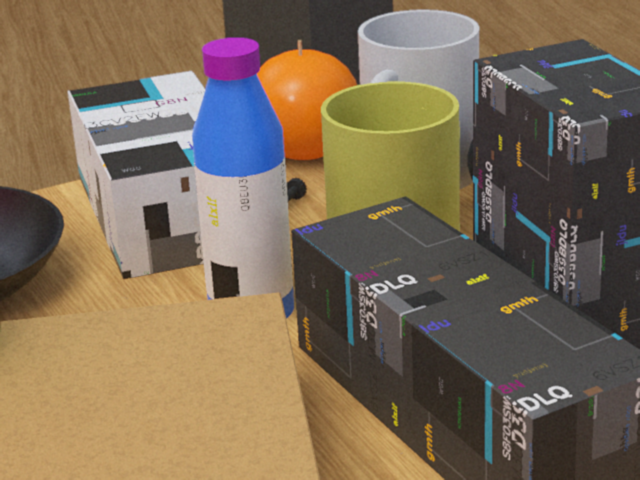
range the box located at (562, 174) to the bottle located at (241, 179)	18.9 cm
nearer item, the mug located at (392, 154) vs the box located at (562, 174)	the box
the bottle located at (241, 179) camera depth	77.4 cm
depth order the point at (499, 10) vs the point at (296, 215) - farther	the point at (499, 10)
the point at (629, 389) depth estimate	62.0 cm
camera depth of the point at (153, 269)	88.0 cm
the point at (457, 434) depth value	65.9 cm
